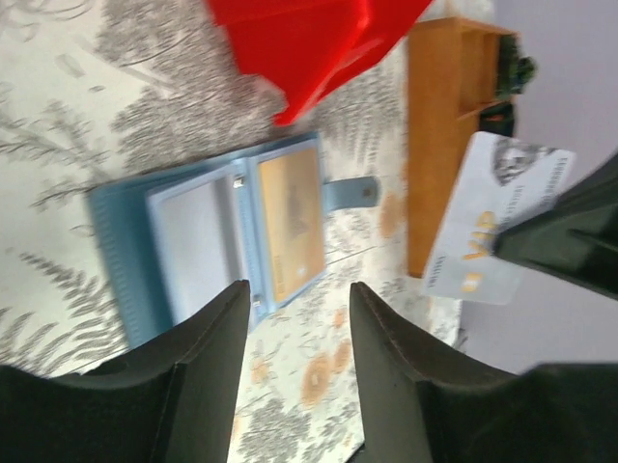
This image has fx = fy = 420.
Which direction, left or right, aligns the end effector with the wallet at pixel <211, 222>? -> Hmm, left.
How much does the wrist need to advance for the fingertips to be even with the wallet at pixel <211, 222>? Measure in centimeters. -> Roughly 5 centimeters.
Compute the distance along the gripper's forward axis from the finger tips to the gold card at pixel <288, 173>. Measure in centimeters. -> About 10 centimeters, forward only.
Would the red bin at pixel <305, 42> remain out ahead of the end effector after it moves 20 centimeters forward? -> No
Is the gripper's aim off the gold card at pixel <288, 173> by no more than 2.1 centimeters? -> No
